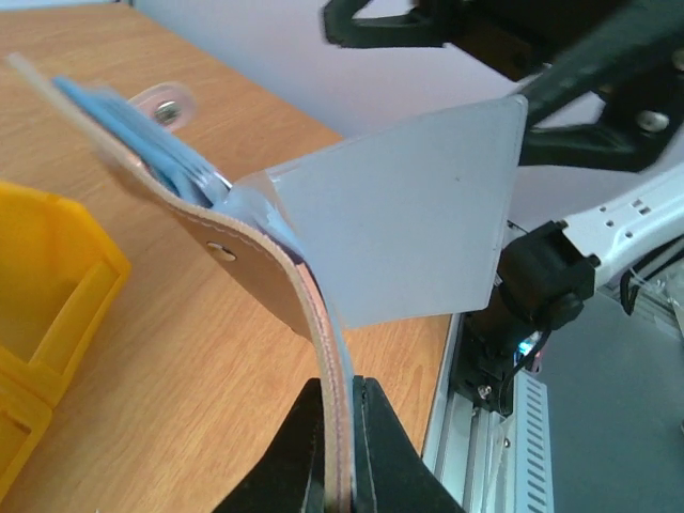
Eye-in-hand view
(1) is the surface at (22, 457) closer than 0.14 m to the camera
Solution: no
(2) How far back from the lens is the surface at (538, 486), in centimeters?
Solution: 37.6 cm
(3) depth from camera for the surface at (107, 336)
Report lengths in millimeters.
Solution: 315 mm
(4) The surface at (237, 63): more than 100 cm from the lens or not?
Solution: no
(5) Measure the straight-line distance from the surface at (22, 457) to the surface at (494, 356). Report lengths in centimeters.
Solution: 41.0 cm
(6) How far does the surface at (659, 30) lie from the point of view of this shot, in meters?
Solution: 0.111 m
